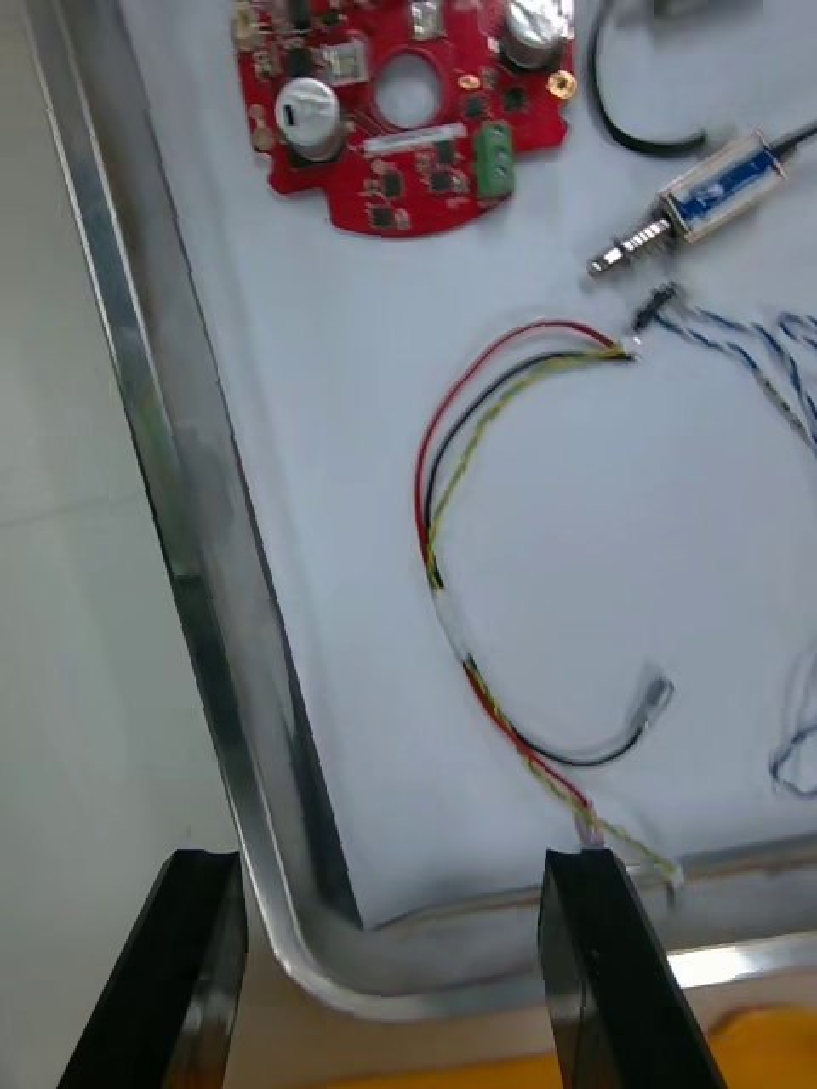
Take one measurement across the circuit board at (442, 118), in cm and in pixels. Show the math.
True span ≈ 8.8 cm
Endpoints: (247, 118), (562, 118)
Span in the image = 562 - 247 = 315 px
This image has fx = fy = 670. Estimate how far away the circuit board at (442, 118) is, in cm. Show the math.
Depth = focal length × true span / span in the image = 670 × 8.8 / 315 = 18.7 cm
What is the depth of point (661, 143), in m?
0.19
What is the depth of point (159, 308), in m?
0.18
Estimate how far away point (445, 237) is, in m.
0.19
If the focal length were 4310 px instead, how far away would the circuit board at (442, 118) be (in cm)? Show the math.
Depth = focal length × true span / span in the image = 4310 × 8.8 / 315 = 120.4 cm
